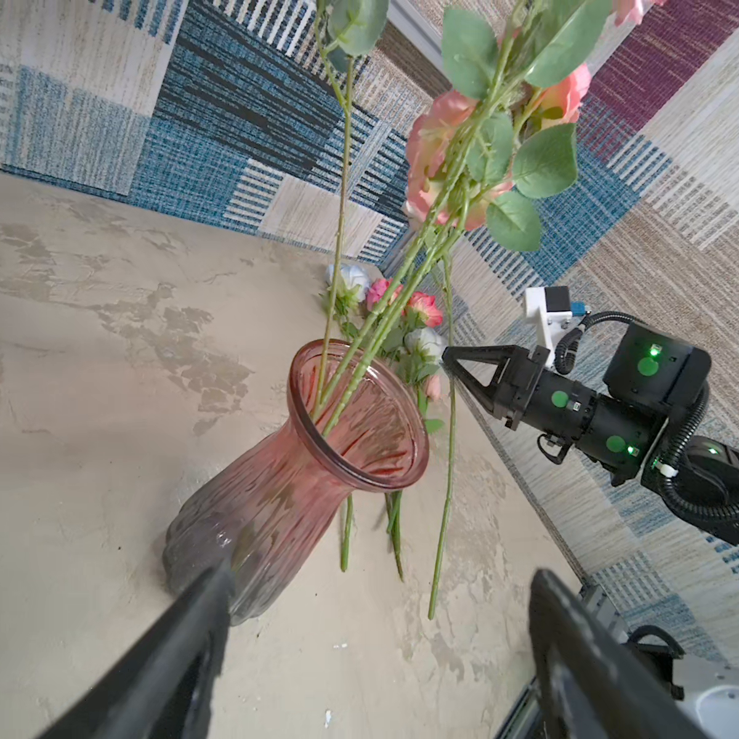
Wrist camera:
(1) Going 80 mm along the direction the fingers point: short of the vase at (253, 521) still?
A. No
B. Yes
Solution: B
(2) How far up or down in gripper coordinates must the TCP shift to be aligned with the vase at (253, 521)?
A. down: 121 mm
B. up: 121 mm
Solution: A
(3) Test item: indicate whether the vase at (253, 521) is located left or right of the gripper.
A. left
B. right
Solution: A
